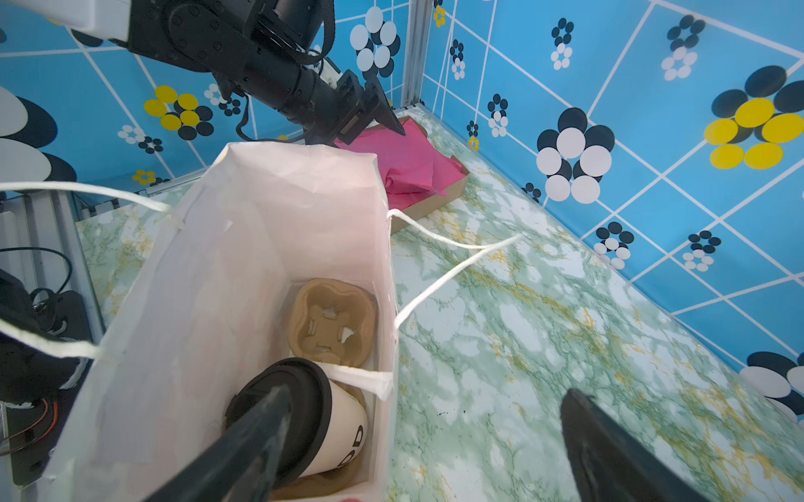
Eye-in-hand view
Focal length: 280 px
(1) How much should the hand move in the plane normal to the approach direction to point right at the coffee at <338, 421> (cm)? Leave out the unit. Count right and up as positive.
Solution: [-7.4, -15.8]
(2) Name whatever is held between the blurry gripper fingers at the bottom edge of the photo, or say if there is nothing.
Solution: Nothing
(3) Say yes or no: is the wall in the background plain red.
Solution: No
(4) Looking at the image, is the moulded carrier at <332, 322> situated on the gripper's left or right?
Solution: left
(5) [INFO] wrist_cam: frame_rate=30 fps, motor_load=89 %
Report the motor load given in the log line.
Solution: The motor load is 89 %.
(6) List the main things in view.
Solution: White bag with handles, cup with black lid, moulded cardboard carrier, black robot arm, pink material in a cardboard tray, marble-patterned tabletop, blue flowered wall
